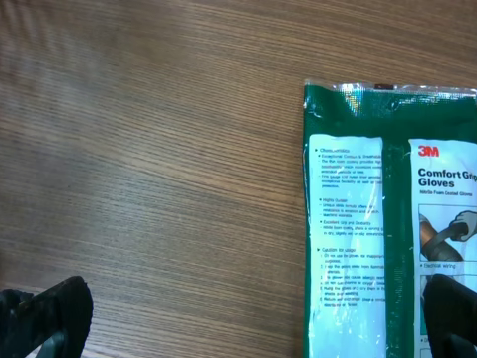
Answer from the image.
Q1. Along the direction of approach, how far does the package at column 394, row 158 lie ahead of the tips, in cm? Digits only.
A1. 14

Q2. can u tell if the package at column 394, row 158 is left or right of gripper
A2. right

